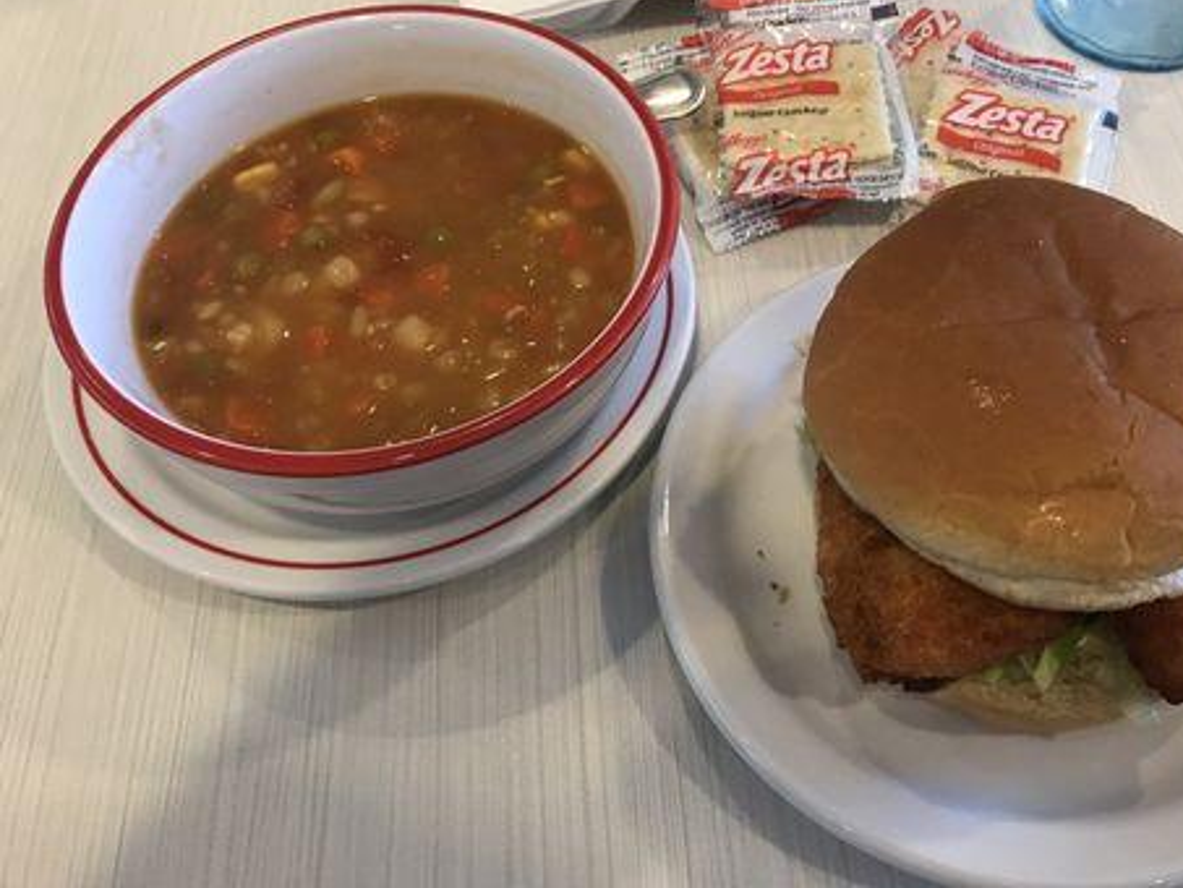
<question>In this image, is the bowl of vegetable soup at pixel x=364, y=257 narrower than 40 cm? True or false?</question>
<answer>True.</answer>
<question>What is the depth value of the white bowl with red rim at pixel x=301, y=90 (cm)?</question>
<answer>Approx. 41.7 cm.</answer>
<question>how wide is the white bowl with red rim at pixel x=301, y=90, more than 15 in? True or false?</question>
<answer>False.</answer>
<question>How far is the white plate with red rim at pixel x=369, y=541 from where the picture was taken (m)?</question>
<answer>Approx. 0.365 m.</answer>
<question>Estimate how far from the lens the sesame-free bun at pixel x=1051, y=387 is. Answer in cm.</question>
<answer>Approx. 34.7 cm.</answer>
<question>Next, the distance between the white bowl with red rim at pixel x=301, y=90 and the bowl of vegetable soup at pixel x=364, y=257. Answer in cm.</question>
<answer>Approx. 5.4 cm.</answer>
